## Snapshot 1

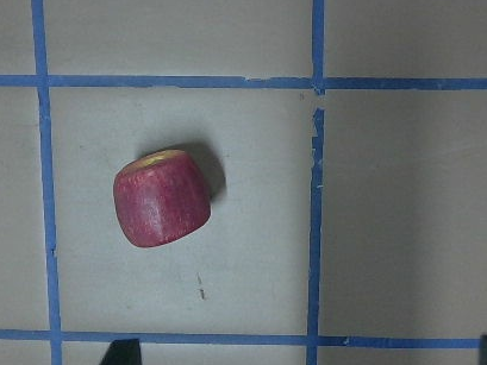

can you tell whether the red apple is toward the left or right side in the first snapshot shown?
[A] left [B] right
[A]
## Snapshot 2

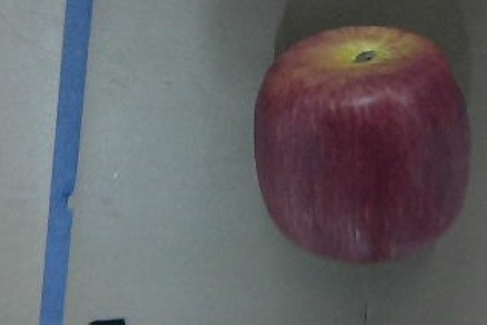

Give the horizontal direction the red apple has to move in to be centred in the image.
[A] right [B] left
[B]
